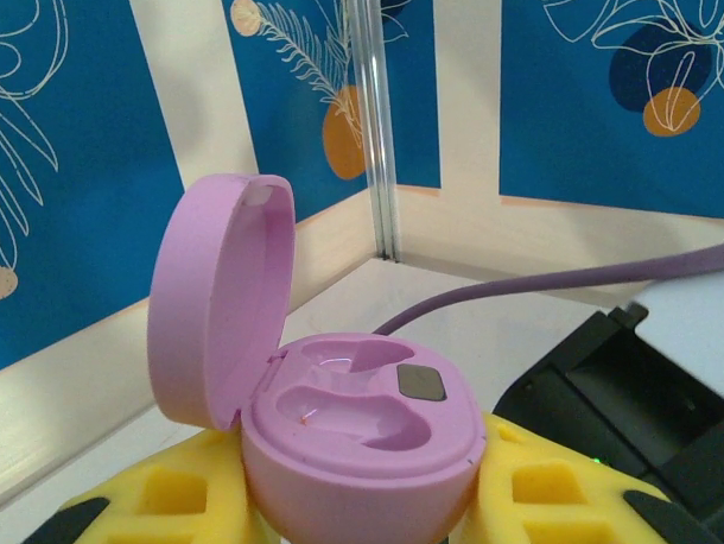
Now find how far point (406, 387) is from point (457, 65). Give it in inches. 29.7 inches
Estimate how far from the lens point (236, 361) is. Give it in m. 0.087 meters
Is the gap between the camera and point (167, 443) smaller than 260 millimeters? no
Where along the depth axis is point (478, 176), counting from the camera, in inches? 31.3 inches
